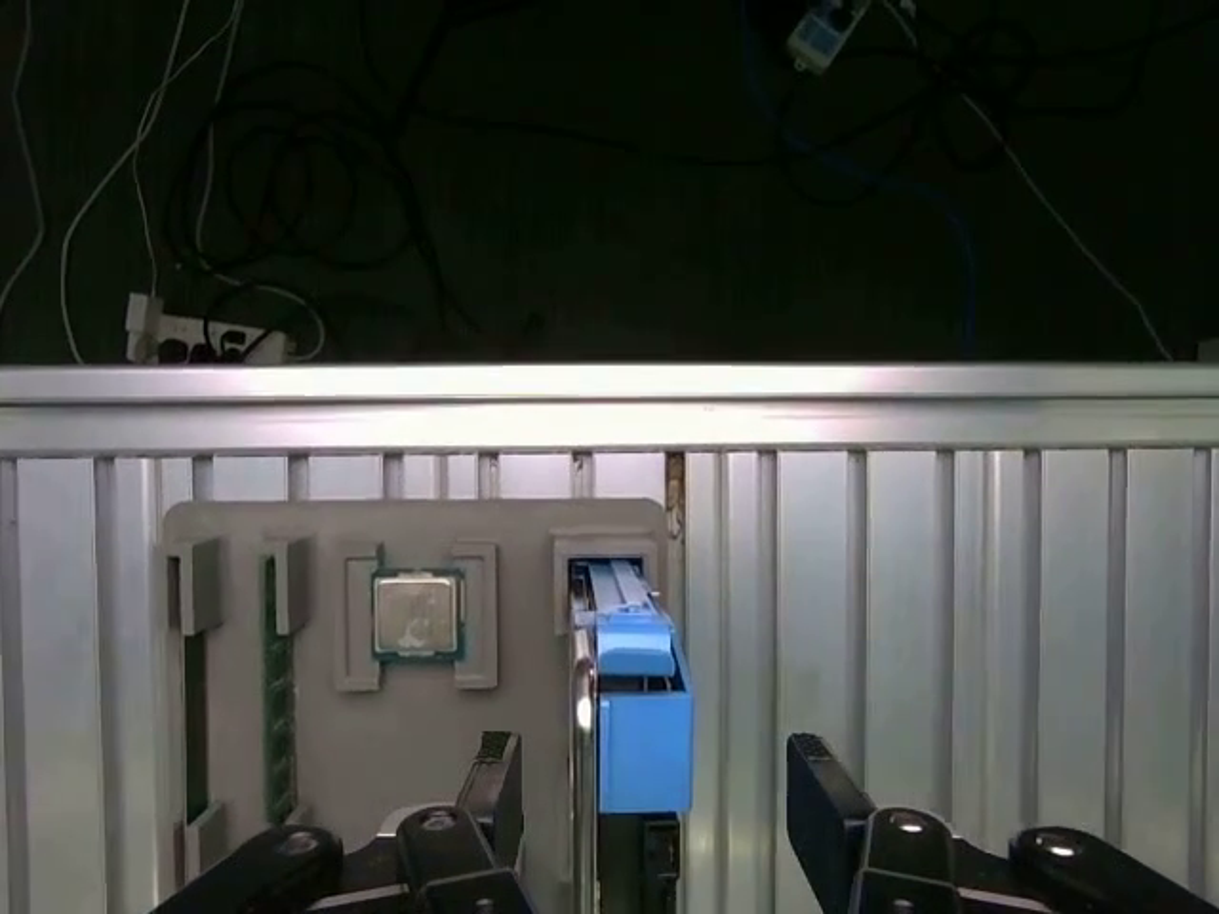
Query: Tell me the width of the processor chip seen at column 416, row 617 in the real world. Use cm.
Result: 3.5 centimeters
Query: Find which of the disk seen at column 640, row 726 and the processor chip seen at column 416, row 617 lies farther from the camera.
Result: the processor chip
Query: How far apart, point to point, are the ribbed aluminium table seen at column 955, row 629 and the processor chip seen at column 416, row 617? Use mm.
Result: 231 millimeters
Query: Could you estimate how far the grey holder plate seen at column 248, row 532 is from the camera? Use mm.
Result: 302 millimeters
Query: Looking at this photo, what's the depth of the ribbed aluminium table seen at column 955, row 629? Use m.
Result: 0.330 meters
